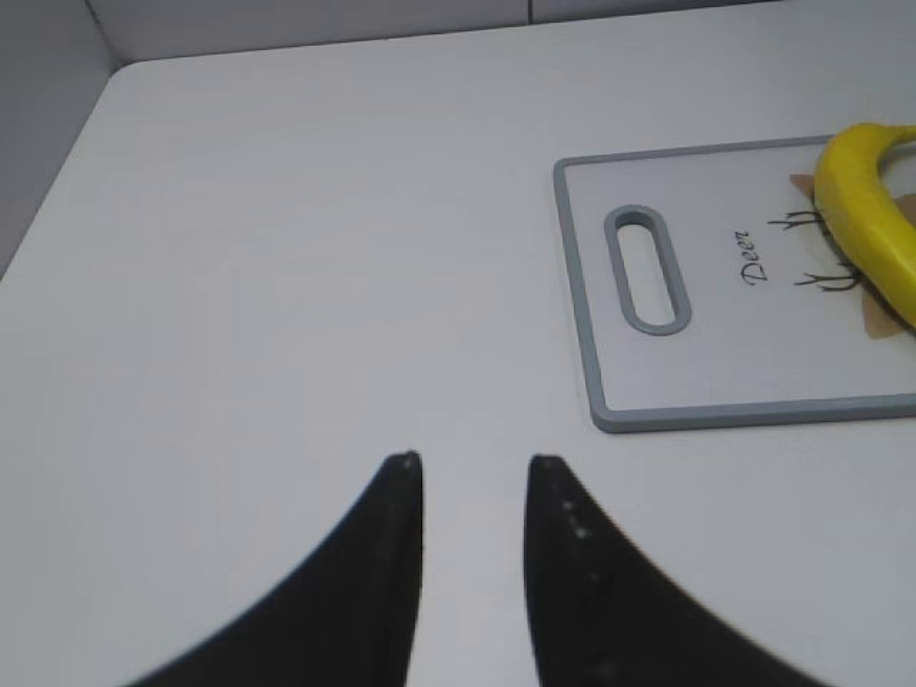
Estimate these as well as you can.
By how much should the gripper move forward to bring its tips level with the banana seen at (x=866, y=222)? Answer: Approximately 29.8 centimetres.
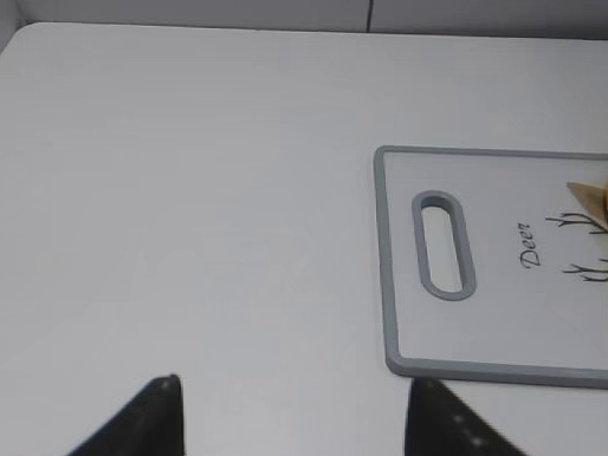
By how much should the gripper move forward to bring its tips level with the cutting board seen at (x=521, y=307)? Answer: Approximately 26.8 centimetres.
